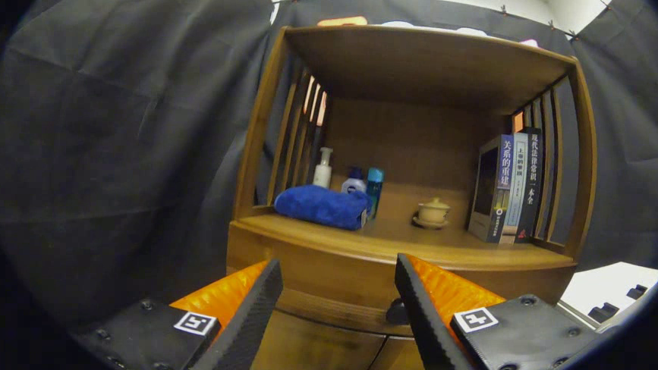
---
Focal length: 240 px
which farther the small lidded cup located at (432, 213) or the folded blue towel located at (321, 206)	The small lidded cup
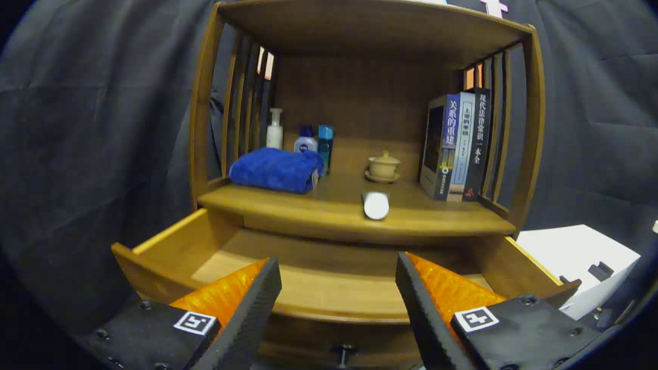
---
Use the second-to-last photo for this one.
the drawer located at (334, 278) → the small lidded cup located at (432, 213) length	12.9 inches
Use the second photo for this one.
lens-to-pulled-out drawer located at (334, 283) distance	15.2 inches
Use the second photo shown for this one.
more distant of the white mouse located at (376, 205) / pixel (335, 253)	Pixel (335, 253)
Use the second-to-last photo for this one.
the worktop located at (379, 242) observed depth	15.5 inches
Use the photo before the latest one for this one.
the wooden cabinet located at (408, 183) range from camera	25.4 inches
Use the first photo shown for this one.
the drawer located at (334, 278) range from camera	12.5 inches
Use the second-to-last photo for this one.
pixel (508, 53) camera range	11.1 inches
